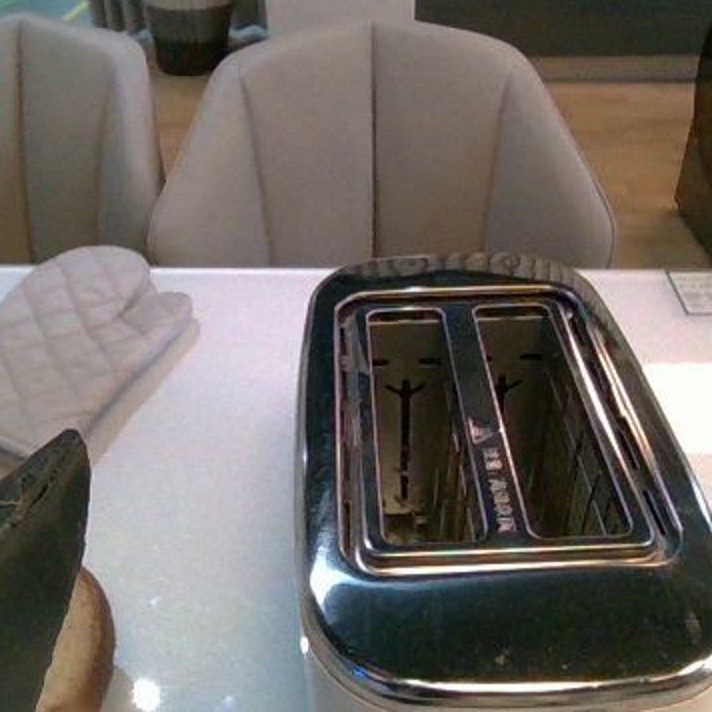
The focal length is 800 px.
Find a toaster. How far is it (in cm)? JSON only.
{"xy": [511, 597], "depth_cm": 26.3}
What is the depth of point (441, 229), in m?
0.947
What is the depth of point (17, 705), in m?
0.083
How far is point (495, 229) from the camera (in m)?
0.925
